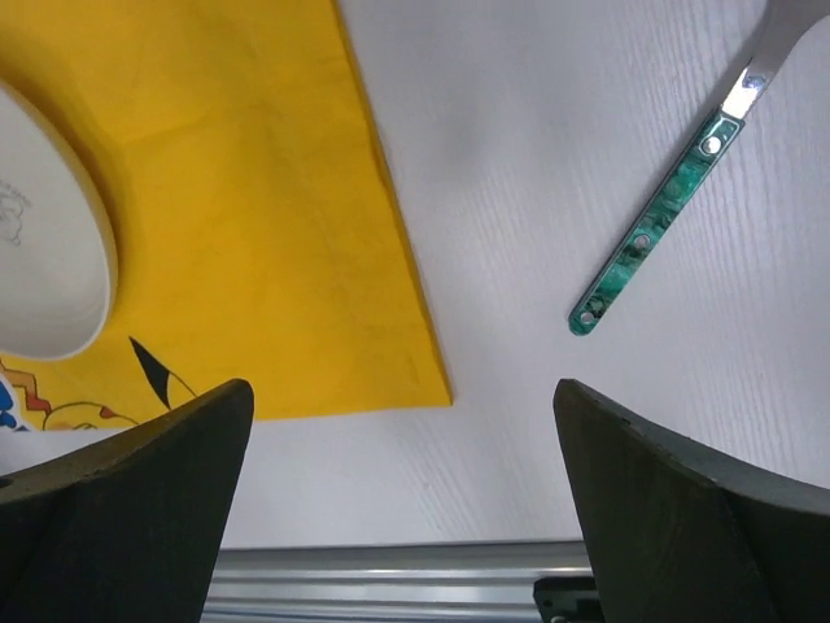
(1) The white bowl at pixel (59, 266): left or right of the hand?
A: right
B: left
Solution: B
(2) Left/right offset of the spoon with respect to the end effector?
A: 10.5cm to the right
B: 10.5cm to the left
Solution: A
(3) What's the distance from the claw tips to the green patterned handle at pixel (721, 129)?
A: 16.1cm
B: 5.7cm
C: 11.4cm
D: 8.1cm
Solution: A
